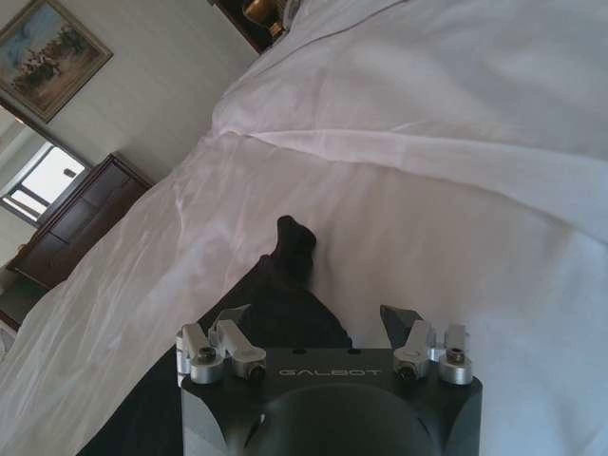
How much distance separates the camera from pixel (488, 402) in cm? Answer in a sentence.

From the lens, pixel (488, 402) is about 16.5 centimeters away.

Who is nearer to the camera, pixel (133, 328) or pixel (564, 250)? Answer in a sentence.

Between pixel (133, 328) and pixel (564, 250), the lens is nearest to pixel (564, 250).

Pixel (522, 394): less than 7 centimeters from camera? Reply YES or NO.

NO

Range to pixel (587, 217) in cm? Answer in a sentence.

The estimated depth of pixel (587, 217) from the camera is 17.5 centimeters.

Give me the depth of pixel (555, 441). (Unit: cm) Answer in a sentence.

The distance between the lens and pixel (555, 441) is 14.6 centimeters.

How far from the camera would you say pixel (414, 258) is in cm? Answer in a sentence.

From the viewpoint of this photo, pixel (414, 258) is 24.0 centimeters away.

